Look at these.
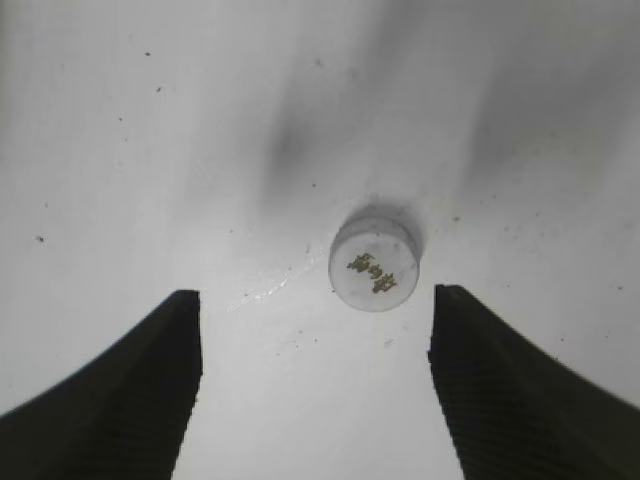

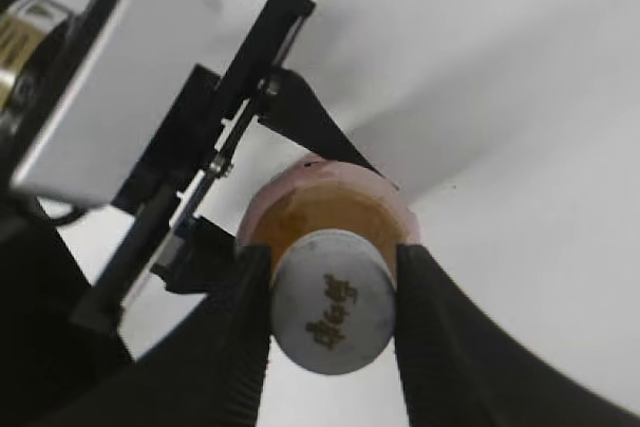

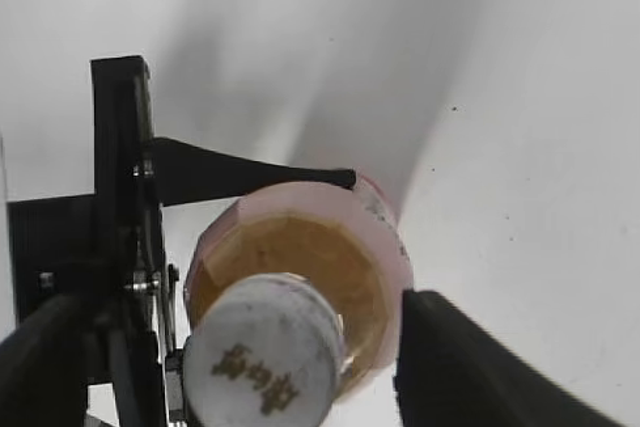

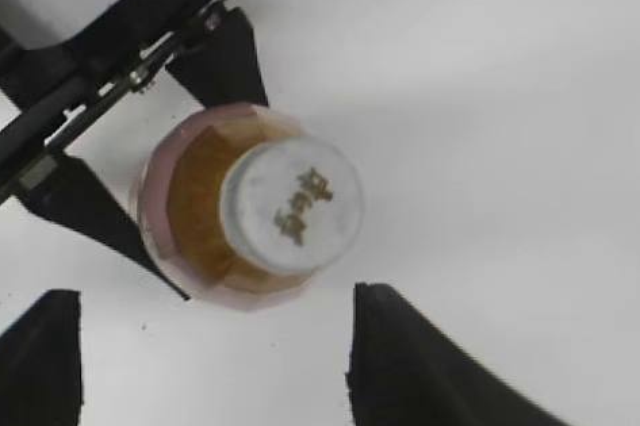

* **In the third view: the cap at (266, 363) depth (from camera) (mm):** 116
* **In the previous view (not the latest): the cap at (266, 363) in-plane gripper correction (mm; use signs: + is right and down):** (+4, +0)
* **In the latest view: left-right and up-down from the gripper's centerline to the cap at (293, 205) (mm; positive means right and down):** (+15, -15)
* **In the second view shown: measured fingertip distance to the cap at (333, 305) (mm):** 8
